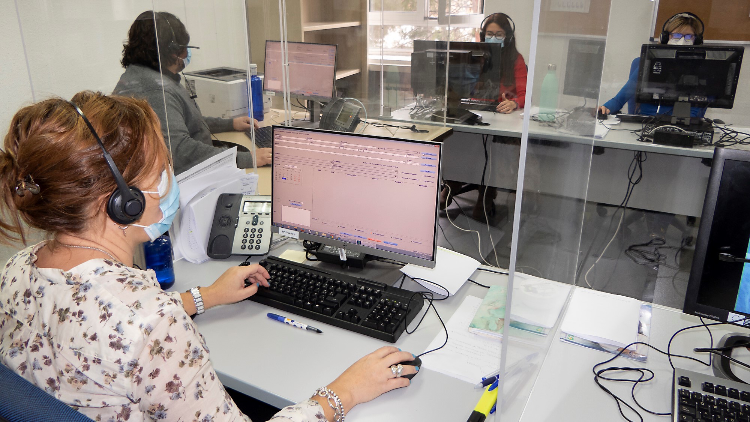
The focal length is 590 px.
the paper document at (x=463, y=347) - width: 0.6 ft
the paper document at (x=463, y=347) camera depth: 4.5 ft
